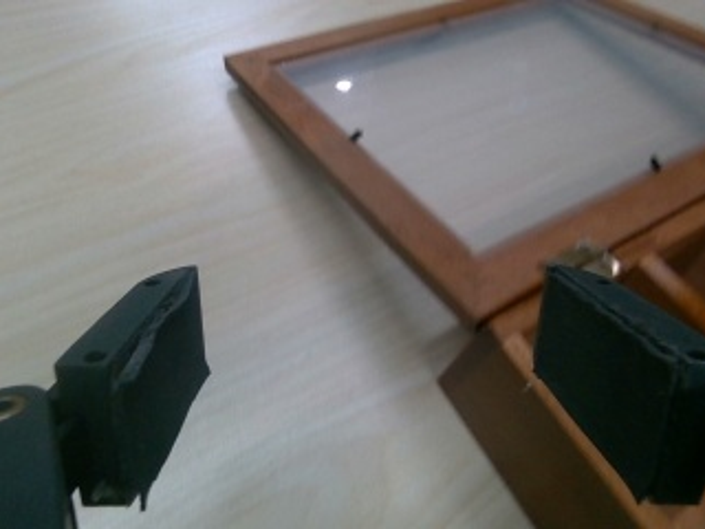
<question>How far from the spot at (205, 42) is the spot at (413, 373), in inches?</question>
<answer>Straight line: 8.7 inches.</answer>
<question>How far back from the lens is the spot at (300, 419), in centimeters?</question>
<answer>16.7 centimeters.</answer>
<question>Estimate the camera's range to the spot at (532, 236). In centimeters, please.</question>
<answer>About 16.6 centimeters from the camera.</answer>
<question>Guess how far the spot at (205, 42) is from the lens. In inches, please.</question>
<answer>Depth: 10.7 inches.</answer>
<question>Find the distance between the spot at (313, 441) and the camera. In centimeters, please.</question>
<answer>It's roughly 16.3 centimeters from the lens.</answer>
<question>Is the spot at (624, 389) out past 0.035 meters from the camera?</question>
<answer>Yes.</answer>
